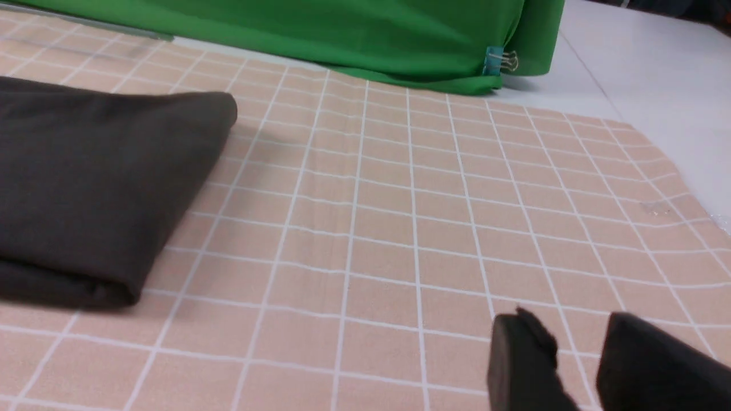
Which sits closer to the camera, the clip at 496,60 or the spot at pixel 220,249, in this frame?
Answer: spot at pixel 220,249
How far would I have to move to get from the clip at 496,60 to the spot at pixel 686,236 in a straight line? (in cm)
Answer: 37.1
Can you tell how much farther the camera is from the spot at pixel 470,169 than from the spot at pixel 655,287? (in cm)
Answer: 10.4
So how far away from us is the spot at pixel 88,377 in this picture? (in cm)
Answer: 26.1
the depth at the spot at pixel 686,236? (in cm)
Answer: 46.3
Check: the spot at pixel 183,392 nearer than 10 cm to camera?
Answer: no
